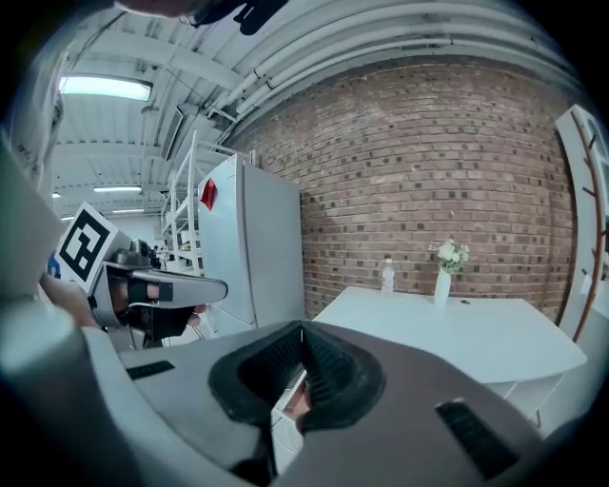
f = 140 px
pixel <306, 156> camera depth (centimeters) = 102.5
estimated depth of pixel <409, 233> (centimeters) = 72.2
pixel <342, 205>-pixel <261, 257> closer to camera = pixel <261, 257>
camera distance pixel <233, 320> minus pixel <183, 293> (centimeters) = 61.6
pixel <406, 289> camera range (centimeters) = 75.6
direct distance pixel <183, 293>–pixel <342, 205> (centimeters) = 95.7
